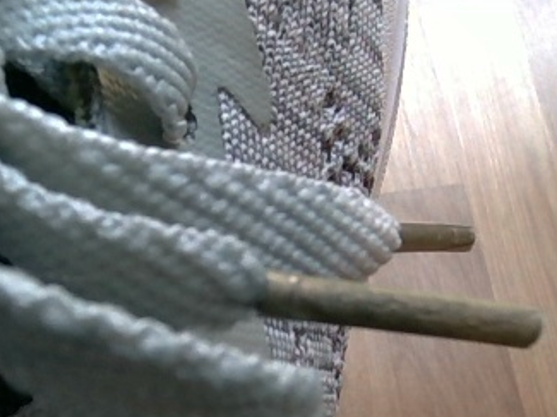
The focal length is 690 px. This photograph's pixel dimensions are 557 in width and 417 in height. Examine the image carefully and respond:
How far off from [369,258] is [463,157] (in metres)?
0.625

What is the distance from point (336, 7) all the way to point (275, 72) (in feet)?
0.066

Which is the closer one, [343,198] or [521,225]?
[343,198]

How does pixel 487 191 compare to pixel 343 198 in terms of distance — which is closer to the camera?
pixel 343 198

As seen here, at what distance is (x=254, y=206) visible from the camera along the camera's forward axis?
0.066 m

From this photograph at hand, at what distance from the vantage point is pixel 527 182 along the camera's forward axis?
0.659m

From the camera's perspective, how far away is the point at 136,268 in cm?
6.2

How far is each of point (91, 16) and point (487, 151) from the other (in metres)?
0.642

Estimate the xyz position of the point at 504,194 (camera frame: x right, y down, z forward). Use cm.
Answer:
(21.0, -1.1, 65.4)

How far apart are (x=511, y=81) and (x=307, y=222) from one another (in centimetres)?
68.9

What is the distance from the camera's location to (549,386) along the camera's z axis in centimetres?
57.7

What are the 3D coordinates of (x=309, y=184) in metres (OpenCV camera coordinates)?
(0.003, -0.002, 0.069)

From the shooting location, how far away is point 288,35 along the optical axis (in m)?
0.094

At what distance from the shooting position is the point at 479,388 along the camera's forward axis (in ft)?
1.888

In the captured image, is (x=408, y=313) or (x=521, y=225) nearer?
(x=408, y=313)

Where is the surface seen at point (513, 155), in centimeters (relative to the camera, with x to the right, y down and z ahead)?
(22.2, -4.9, 67.2)

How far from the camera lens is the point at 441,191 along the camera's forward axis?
0.657m

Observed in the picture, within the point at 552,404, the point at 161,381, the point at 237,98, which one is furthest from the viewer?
the point at 552,404

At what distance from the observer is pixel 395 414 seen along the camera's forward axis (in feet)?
1.849

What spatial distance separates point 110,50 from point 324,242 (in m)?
0.029

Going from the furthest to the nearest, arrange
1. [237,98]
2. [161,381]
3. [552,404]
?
1. [552,404]
2. [237,98]
3. [161,381]

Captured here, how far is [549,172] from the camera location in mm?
665
